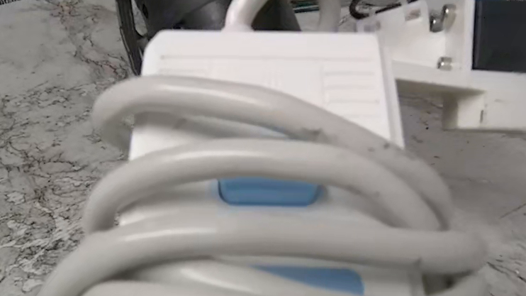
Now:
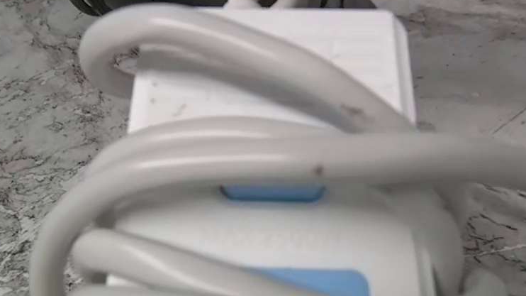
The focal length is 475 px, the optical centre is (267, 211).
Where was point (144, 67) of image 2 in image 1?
moved
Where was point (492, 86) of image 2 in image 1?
[500, 177]
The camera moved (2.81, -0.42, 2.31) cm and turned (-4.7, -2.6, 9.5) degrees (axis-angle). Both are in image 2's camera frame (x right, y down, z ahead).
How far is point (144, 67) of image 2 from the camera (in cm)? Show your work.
In image 1: it moved, so can't triangulate
Estimated depth ≈ 8.6 cm
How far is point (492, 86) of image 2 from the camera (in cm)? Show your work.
In image 1: (500, 177)
Lens distortion: small, but non-square pixels can throw off triangulation
Estimated depth ≈ 29.1 cm
